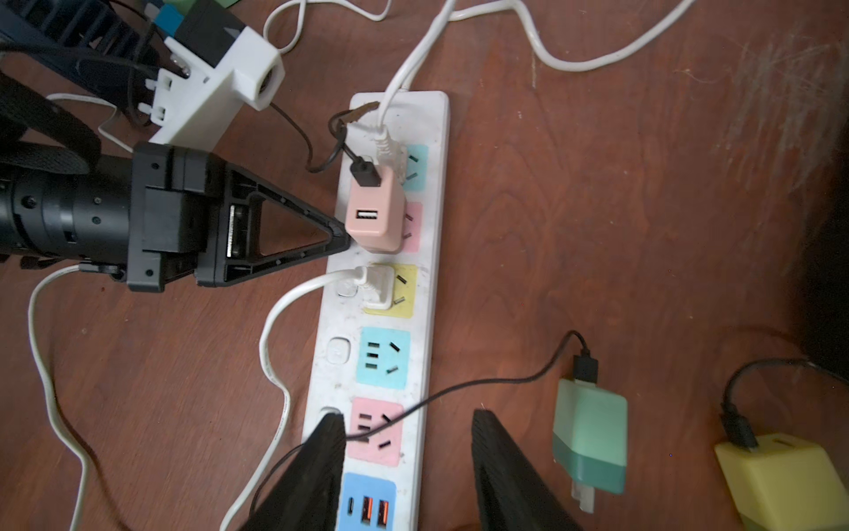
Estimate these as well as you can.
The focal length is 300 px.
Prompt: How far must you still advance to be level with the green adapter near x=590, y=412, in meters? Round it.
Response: roughly 0.05 m

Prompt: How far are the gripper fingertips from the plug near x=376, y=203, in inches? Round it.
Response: roughly 4 in

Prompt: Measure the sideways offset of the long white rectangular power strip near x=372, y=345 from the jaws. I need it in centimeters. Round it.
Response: left 3 cm

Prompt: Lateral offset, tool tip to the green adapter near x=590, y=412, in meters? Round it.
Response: right 0.09 m

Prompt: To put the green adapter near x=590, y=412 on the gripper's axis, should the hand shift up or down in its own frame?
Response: down

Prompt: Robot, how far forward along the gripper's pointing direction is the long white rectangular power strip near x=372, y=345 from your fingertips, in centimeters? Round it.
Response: roughly 9 cm

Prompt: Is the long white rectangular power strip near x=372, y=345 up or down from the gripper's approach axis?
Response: down

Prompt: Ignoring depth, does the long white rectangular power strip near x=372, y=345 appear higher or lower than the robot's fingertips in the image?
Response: higher

